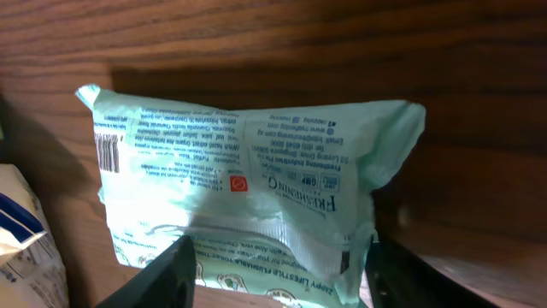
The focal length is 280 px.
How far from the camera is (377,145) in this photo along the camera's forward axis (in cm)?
7.2

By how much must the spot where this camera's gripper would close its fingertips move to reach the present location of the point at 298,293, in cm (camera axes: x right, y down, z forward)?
(0.9, 0.8, -0.9)

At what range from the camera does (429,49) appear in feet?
0.24

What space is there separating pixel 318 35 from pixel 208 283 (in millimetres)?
91

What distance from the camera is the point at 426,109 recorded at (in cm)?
7.8

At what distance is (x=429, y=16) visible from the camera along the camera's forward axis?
72 mm

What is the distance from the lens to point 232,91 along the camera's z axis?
10.2 cm

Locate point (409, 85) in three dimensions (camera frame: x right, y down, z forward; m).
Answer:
(0.039, -0.019, 0.078)

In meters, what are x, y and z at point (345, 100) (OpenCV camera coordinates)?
(0.023, -0.016, 0.087)

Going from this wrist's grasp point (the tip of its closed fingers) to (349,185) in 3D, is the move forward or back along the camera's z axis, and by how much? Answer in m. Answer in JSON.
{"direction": "back", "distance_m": 0.023}

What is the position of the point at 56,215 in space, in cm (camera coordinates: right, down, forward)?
(-14.1, 4.1, 18.0)

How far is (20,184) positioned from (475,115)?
0.21 metres

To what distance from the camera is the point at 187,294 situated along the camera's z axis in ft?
0.29

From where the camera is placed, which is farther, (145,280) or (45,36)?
(45,36)

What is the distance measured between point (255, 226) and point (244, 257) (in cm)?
1.3

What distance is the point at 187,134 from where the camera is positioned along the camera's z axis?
0.08m

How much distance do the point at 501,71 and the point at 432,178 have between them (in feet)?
0.11

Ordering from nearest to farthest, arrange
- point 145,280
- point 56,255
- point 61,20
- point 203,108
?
point 145,280 → point 203,108 → point 61,20 → point 56,255

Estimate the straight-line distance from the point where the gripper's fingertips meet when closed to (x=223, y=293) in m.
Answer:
0.06

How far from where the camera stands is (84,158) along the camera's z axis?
15.1 cm

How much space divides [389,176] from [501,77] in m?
0.04

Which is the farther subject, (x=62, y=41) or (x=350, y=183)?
(x=62, y=41)

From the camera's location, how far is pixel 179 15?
0.336 ft

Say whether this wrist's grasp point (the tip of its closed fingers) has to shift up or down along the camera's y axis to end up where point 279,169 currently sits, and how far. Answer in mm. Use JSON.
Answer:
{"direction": "up", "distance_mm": 30}

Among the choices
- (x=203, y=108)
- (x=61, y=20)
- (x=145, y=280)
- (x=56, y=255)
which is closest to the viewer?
(x=145, y=280)

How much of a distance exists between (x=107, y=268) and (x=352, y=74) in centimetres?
18.3

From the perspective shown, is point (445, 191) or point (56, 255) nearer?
point (445, 191)
